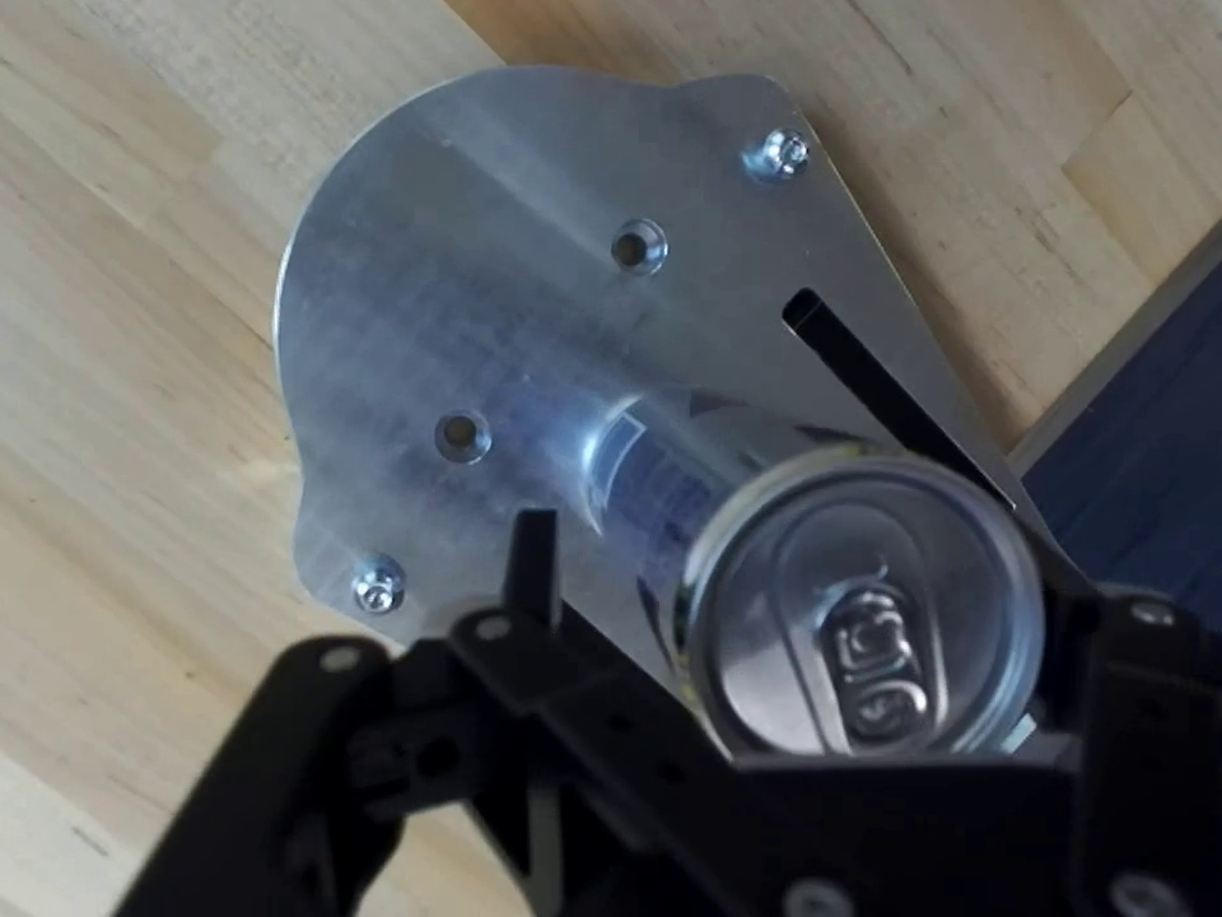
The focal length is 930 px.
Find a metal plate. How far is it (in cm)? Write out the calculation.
Position in the image: (461, 303)
Edge pixels: (303, 494), (873, 237)
Size in the image = √((873 - 303)² + (494 - 237)²) = 625 px
Actual size ≈ 17.6 cm
Depth = focal length · actual size / size in the image = 930 · 17.6 / 625 = 26.2 cm
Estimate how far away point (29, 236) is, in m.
0.246
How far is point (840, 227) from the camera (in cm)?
26.6
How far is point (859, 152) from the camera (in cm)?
28.4
